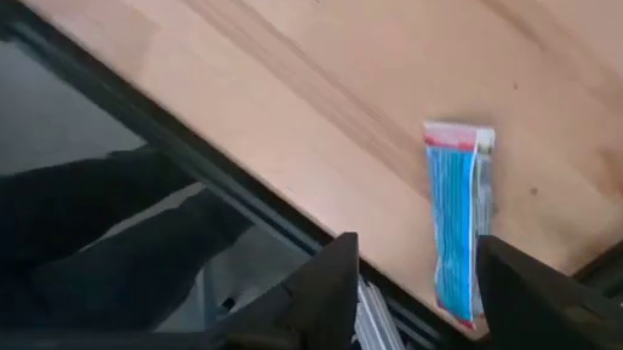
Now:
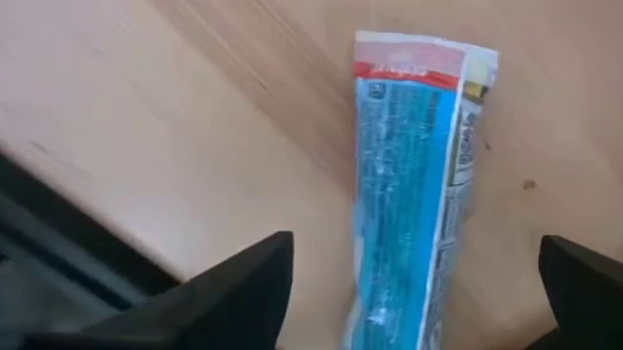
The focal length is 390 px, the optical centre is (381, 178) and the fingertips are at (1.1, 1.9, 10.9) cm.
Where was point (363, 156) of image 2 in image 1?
[432, 184]
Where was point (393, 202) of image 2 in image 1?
[448, 207]
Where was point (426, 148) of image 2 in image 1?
[460, 179]
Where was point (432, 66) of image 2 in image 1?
[460, 138]
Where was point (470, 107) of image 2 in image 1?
[483, 157]
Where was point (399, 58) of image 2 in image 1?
[445, 135]
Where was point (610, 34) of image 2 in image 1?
[568, 106]
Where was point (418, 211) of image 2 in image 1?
[461, 211]
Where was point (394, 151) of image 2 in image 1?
[446, 182]
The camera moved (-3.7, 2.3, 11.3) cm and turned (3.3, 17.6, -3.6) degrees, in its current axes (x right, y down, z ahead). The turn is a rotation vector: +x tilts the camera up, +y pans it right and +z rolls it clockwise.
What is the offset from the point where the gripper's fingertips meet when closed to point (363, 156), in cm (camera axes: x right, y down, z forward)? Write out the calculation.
In image 1: (432, 184)
Lens distortion: small
With the camera's turn undone = (432, 184) rotated by (-3.3, -17.6, 3.6) degrees = (310, 206)
Shift in x = 310 - 363 = -53 px
Pixels from centre = 310 - 381 = -71 px
Depth = (focal length * move right - pixels from centre * move ahead) / shift = (390 * (-3.7) - (-71) * 11.3) / (-53) = (-1443 - (-802.3)) / (-53) = -640.7 / (-53) = 12.1 cm
Right of the camera = (x - centre x) * depth / focal length = (363 - 381) * 12.1 / 390 = -0.6 cm
Down from the camera = (y - centre y) * depth / focal length = (156 - 178) * 12.1 / 390 = -0.7 cm
Offset = (right, down, depth) - fingertips = (-0.6, -0.7, 12.1) - (1.1, 1.9, 10.9) = (-1.7, -2.6, 1.2) cm
Would closing now pinch that exact spot? no
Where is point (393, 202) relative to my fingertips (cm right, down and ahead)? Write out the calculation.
In image 1: (448, 207)
Lens distortion: small
With the camera's turn undone = (448, 207) rotated by (-3.3, -17.6, 3.6) degrees = (325, 230)
Shift in x = 325 - 393 = -68 px
Pixels from centre = 325 - 381 = -56 px
Depth = (focal length * move right - pixels from centre * move ahead) / shift = (390 * (-3.7) - (-56) * 11.3) / (-68) = (-1443 - (-632.8)) / (-68) = -810.2 / (-68) = 11.9 cm
Right of the camera = (x - centre x) * depth / focal length = (393 - 381) * 11.9 / 390 = 0.4 cm
Down from the camera = (y - centre y) * depth / focal length = (202 - 178) * 11.9 / 390 = 0.7 cm
Offset = (right, down, depth) - fingertips = (0.4, 0.7, 11.9) - (1.1, 1.9, 10.9) = (-0.7, -1.2, 1.0) cm
Would closing now pinch that exact spot? maybe
